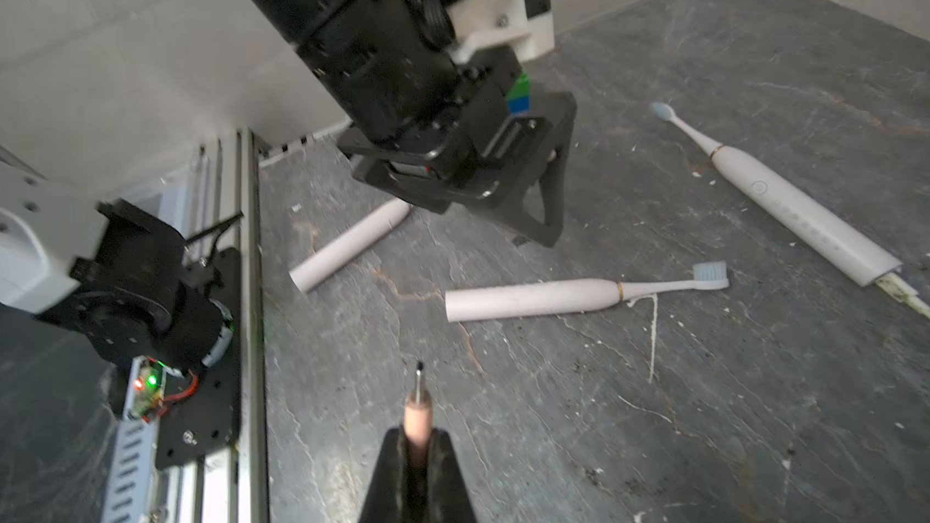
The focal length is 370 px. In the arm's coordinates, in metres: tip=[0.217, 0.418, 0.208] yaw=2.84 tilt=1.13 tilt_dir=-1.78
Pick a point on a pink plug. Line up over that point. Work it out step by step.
Pink plug: pixel (419, 404)
Spot straight below the gripper: (422, 447)
Gap right in the picture ≈ 0.002 m
Gap up in the picture ≈ 0.006 m
Picture right, in the arm's axes = (cos(yaw), sin(yaw)) = (cos(2.84), sin(2.84)) = (-0.955, 0.297)
Picture up, in the arm's axes = (-sin(yaw), cos(yaw)) = (-0.297, -0.955)
Move = gap right × picture right + gap up × picture up = 0.002 × (-0.955, 0.297) + 0.006 × (-0.297, -0.955) = (-0.004, -0.005) m
New position = tip + move = (0.217, 0.418) + (-0.004, -0.005) = (0.213, 0.413) m
Distance to move = √((-0.004)² + (-0.005)²) = 0.006 m
Already lined up (within 0.02 m)? 0.006 < 0.02, so yes
